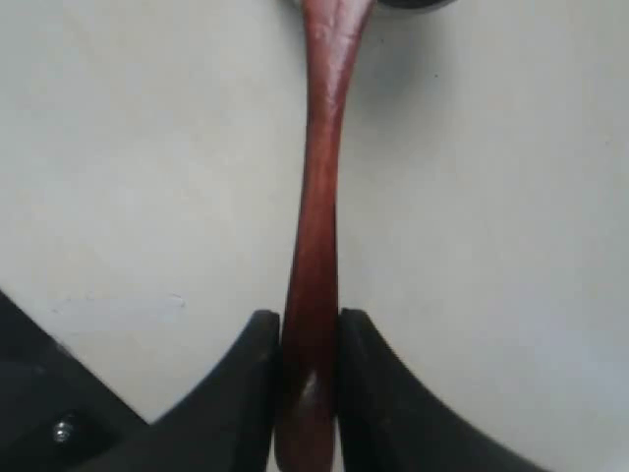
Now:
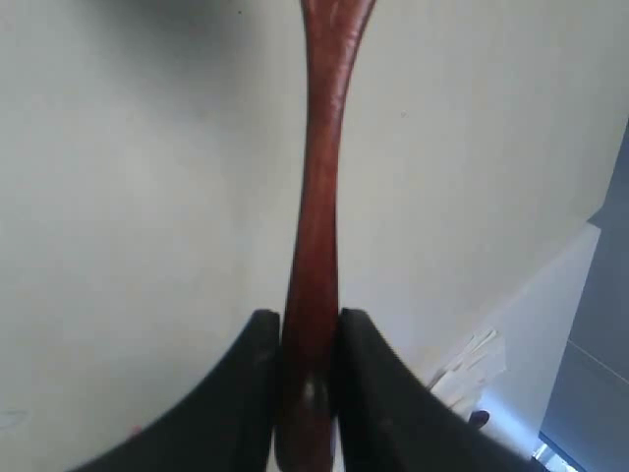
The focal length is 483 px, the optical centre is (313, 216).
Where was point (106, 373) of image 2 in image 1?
hidden
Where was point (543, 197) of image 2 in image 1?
out of view
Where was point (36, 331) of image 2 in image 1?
hidden
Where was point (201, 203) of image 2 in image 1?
[406, 242]
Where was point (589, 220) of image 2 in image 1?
out of view
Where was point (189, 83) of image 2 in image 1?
[395, 142]
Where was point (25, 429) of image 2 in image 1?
hidden
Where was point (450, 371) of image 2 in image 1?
out of view
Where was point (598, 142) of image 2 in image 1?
out of view
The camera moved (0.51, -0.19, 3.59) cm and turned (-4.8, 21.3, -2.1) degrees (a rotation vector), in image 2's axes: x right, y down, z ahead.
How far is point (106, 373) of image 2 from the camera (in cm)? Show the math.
Same point in image 1: hidden, so can't triangulate
Estimated depth: about 26.9 cm
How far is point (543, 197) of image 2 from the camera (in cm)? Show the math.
Same point in image 1: out of view, so can't triangulate
Estimated depth: about 51.8 cm
